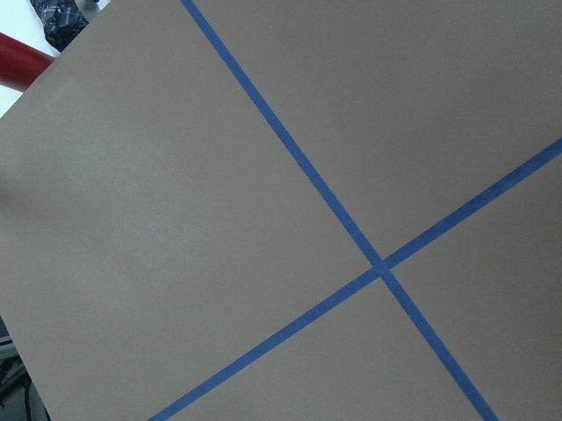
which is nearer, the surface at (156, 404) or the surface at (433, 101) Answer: The surface at (433, 101)
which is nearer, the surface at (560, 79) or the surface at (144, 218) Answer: The surface at (560, 79)
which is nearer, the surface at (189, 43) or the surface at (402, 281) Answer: The surface at (402, 281)
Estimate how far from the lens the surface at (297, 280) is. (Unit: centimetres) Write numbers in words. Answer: Thirty-seven centimetres
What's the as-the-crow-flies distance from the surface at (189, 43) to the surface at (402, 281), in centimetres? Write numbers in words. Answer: Thirty-one centimetres
